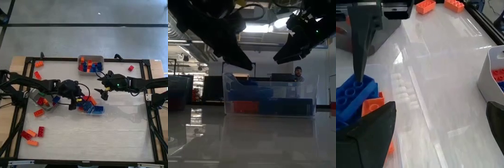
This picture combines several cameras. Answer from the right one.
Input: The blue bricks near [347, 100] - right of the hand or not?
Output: No
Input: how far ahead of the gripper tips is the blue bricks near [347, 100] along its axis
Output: 82 millimetres
